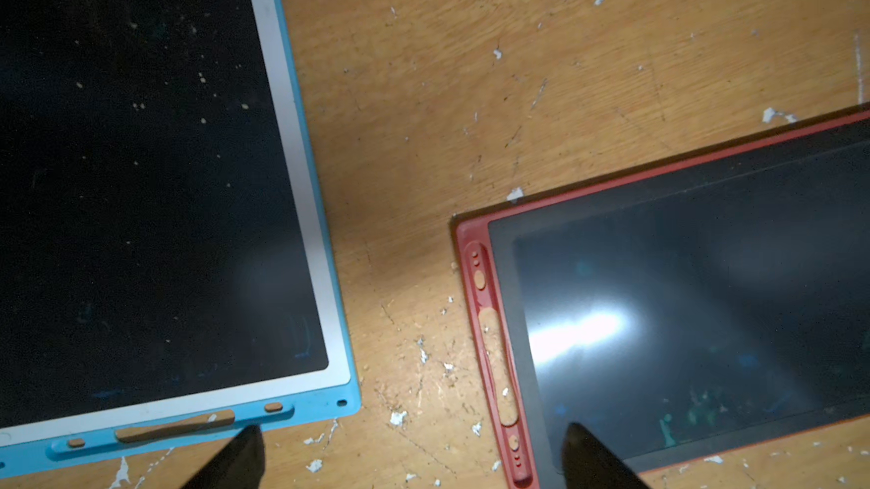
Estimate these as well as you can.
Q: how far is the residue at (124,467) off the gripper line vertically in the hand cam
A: Shift 0.079 m down to line up.
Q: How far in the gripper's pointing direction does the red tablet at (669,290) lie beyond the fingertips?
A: Roughly 0.068 m ahead of the tips.
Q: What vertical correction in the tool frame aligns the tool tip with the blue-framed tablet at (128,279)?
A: Go 0.010 m up.
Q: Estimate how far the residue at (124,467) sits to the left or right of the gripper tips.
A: Close to 0.141 m to the left.
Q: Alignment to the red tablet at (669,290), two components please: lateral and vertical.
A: You'd go 0.124 m to the right and 0.003 m up.
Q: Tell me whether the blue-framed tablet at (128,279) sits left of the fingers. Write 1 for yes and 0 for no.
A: 1
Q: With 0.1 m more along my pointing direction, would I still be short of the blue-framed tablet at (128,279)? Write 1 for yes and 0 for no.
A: 0
